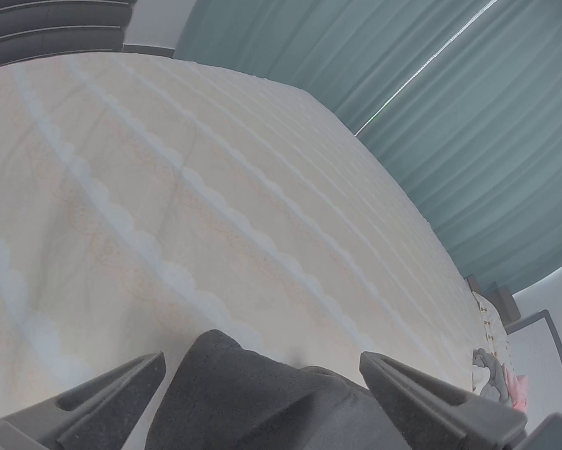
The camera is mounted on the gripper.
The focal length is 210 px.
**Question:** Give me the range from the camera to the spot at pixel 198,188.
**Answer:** I'd estimate 170 mm.

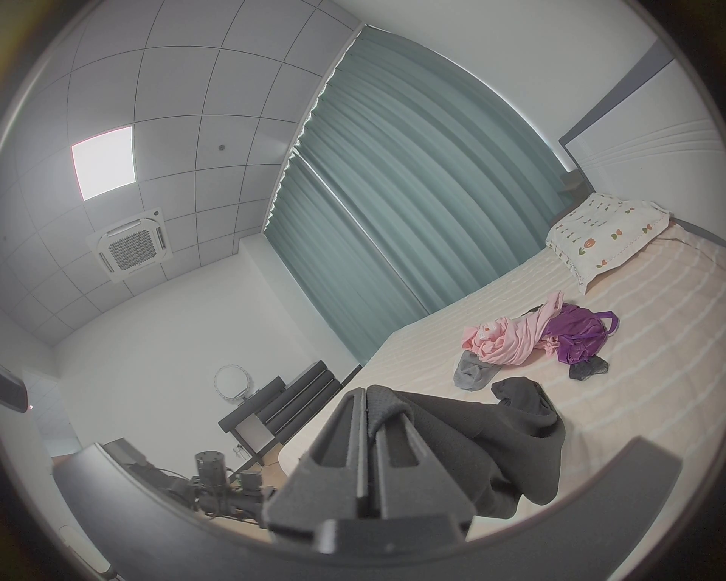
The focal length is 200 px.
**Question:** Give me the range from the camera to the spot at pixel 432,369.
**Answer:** I'd estimate 823 mm.

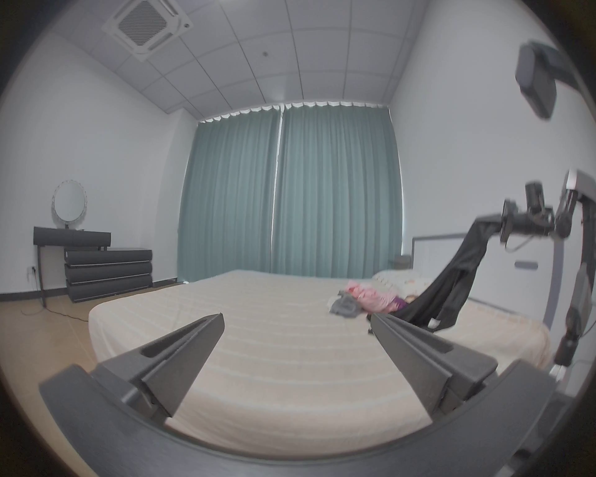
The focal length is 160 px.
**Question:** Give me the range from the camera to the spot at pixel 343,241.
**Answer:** I'd estimate 1936 mm.

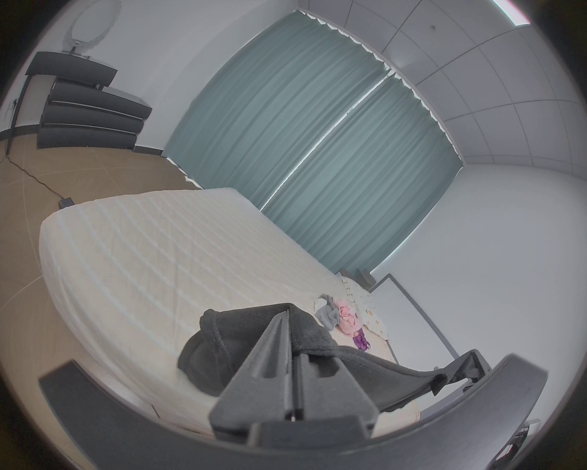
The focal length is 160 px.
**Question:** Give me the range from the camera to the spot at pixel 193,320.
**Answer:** I'd estimate 351 mm.

